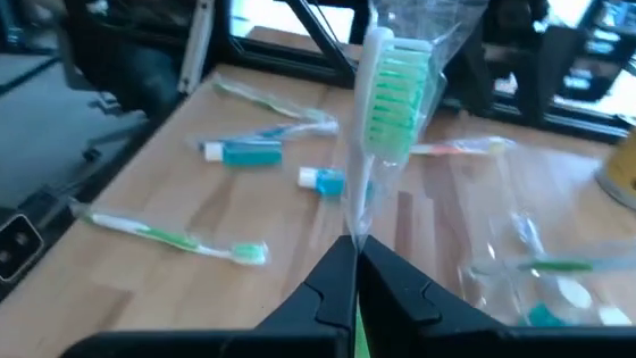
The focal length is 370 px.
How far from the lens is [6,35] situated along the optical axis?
2.284m

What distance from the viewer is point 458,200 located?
448 millimetres

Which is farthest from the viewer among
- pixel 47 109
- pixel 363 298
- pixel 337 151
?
pixel 47 109

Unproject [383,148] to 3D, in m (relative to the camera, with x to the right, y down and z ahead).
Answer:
(0.019, -0.009, 0.104)

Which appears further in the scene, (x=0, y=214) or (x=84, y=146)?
(x=84, y=146)

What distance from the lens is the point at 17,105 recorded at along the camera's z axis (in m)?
1.842

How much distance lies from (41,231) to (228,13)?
0.414 metres

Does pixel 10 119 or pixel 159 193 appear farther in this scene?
pixel 10 119

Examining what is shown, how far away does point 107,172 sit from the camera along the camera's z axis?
41.4cm

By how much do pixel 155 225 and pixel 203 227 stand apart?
4.8cm

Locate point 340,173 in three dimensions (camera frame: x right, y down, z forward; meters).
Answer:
(0.026, -0.007, 0.432)

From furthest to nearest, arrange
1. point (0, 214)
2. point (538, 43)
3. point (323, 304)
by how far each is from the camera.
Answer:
point (0, 214)
point (538, 43)
point (323, 304)

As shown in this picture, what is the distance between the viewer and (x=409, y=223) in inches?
16.15

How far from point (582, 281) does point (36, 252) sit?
20.81 inches

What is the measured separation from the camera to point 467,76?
23.4 centimetres

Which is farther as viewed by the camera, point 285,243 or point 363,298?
point 285,243

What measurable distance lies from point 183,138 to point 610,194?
57.6 cm

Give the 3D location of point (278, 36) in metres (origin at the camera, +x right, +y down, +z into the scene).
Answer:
(-0.075, -0.275, 0.715)

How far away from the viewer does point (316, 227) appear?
39.1 centimetres

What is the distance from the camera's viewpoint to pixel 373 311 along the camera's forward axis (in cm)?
8.1

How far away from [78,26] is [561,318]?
0.826m

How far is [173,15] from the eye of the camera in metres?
0.656

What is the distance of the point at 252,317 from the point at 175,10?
569 mm
